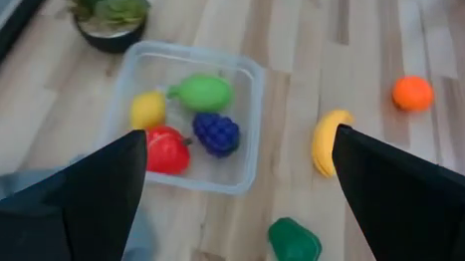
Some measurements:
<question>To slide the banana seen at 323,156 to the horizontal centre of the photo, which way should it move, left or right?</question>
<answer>left</answer>
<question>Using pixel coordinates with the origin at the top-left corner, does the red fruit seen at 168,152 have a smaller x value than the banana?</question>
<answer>yes</answer>
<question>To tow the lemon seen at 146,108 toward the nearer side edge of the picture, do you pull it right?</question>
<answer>no</answer>
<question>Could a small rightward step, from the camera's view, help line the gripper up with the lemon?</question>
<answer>no</answer>
